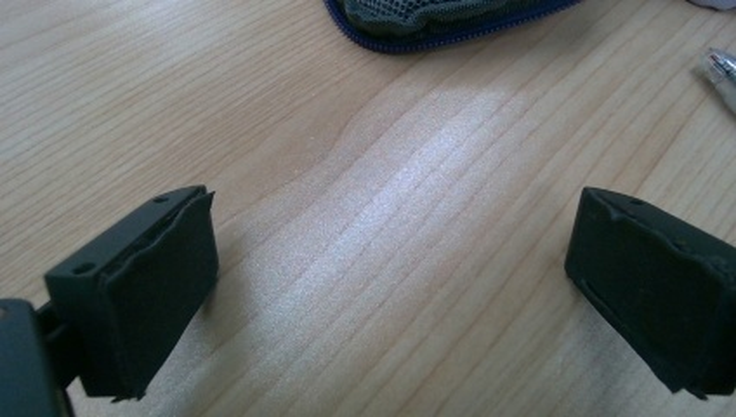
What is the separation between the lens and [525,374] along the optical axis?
0.088 m

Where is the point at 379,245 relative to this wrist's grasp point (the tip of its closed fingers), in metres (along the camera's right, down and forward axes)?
(-0.007, 0.008, -0.011)

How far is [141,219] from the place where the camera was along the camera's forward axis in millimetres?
69

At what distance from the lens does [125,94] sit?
11.9 cm

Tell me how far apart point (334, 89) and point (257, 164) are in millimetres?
35

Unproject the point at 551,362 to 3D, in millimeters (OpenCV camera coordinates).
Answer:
(44, 37, 89)

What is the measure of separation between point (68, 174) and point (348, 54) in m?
0.092

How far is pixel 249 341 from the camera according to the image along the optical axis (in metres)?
0.091

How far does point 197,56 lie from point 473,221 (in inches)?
4.11

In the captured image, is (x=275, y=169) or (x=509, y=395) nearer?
(x=509, y=395)

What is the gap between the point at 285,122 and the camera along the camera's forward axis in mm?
116

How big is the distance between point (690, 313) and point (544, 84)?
85 mm

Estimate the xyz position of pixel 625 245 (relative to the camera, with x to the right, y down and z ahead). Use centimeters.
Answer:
(4.9, 0.7, 7.2)

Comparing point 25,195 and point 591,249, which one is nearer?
point 591,249

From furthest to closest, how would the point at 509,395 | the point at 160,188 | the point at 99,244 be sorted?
1. the point at 160,188
2. the point at 509,395
3. the point at 99,244

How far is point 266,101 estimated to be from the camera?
0.389 feet

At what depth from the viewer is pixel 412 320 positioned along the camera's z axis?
93 millimetres

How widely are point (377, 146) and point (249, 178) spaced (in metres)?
0.038

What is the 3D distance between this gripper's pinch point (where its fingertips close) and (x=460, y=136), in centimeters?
3.0

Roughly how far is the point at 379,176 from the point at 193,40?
82mm

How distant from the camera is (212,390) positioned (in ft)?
0.282

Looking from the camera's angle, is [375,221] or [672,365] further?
[375,221]

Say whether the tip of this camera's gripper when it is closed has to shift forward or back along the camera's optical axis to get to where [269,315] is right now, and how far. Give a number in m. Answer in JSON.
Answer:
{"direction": "back", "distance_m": 0.019}

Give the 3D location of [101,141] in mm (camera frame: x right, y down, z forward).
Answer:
(-80, -20, 112)

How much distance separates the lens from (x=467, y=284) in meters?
0.097

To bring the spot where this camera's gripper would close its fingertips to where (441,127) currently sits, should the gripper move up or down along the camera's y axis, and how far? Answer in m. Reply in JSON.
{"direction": "up", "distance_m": 0.027}

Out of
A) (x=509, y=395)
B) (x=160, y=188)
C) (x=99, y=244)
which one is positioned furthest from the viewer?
(x=160, y=188)
